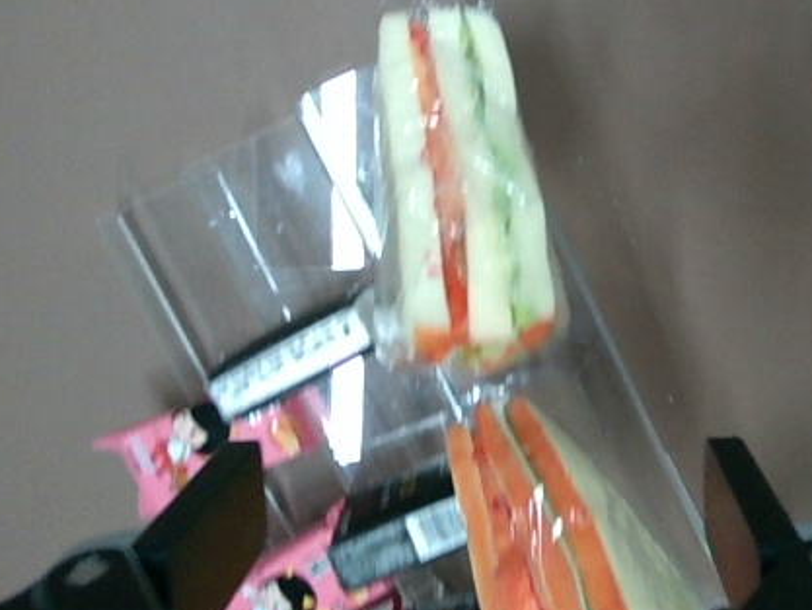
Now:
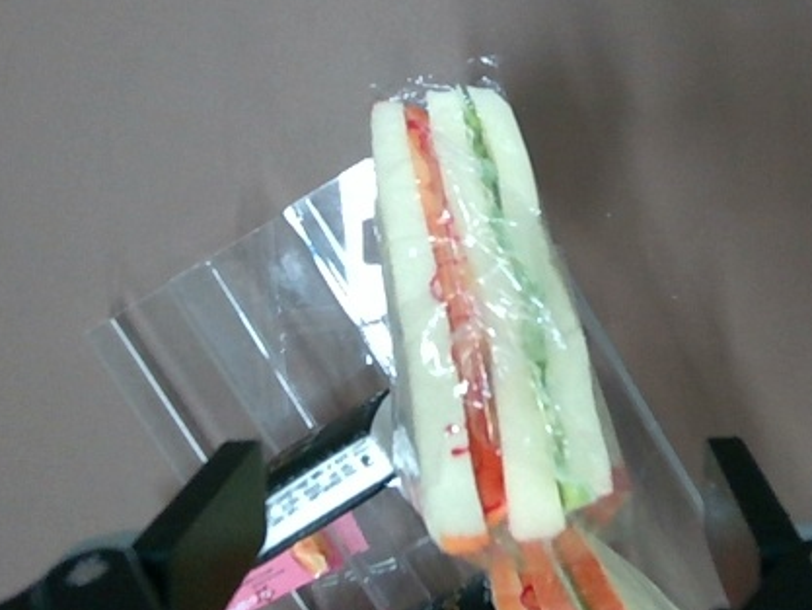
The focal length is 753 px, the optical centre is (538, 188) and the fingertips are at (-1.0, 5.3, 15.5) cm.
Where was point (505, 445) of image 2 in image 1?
[471, 275]
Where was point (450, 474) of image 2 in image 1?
[426, 289]
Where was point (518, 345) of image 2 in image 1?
[489, 203]
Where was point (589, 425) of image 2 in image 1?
[540, 267]
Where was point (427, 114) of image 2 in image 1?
[428, 26]
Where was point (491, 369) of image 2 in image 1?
[465, 217]
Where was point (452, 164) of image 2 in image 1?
[446, 66]
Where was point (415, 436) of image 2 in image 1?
[398, 273]
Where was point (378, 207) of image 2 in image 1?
[381, 94]
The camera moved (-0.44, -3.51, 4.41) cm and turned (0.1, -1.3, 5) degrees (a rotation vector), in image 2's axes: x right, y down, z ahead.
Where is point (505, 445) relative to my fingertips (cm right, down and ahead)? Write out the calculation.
Match in image 1: (471, 275)
Lens distortion: small
Corrected for the turn = (471, 275) rotated by (-0.1, 1.3, -5) degrees = (496, 281)
Parallax in y = 281 - 445 = -164 px
Pixels from centre = 281 - 188 = 93 px
Depth = (focal length × move down - pixels from centre × move ahead) / parallax = (753 × (-3.51) - 93 × 4.41) / (-164) = (-2643.03 - 410.13) / (-164) = -3053.16 / (-164) = 18.6 cm
Right of the camera = (x - centre x) × depth / focal length = (505 - 538) × 18.6 / 753 = -0.8 cm
Down from the camera = (y - centre y) × depth / focal length = (445 - 188) × 18.6 / 753 = 6.3 cm
Offset = (right, down, depth) - fingertips = (-0.8, 6.3, 18.6) - (-1.0, 5.3, 15.5) = (0.2, 1.0, 3.1) cm
Between the fingers? no
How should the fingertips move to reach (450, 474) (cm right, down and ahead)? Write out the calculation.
Match in image 1: (426, 289)
Lens distortion: small
Corrected for the turn = (426, 289) rotated by (-0.1, 1.3, -5) degrees = (453, 299)
Parallax in y = 299 - 474 = -175 px
Pixels from centre = 299 - 188 = 111 px
Depth = (focal length × move down - pixels from centre × move ahead) / parallax = (753 × (-3.51) - 111 × 4.41) / (-175) = (-2643.03 - 489.51) / (-175) = -3132.54 / (-175) = 17.9 cm
Right of the camera = (x - centre x) × depth / focal length = (450 - 538) × 17.9 / 753 = -2.1 cm
Down from the camera = (y - centre y) × depth / focal length = (474 - 188) × 17.9 / 753 = 6.8 cm
Offset = (right, down, depth) - fingertips = (-2.1, 6.8, 17.9) - (-1.0, 5.3, 15.5) = (-1.1, 1.5, 2.4) cm
Between the fingers? no
